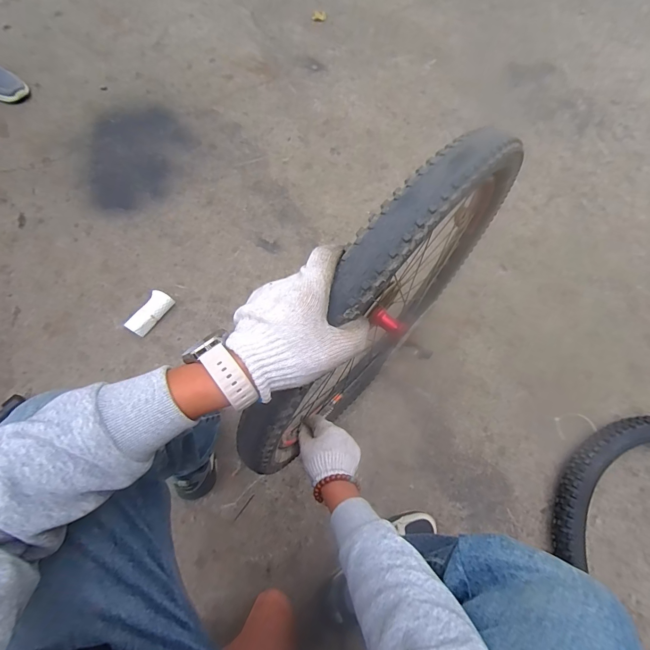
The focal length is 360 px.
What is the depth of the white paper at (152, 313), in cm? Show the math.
Endpoints: (167, 294), (133, 332)
Real span ~ 13.8 cm
Span in the image = sqrt((167 - 133)**2 + (332 - 294)**2) = 51 px
Depth = focal length * real span / span in the image = 360 * 13.8 / 51 = 97.4 cm
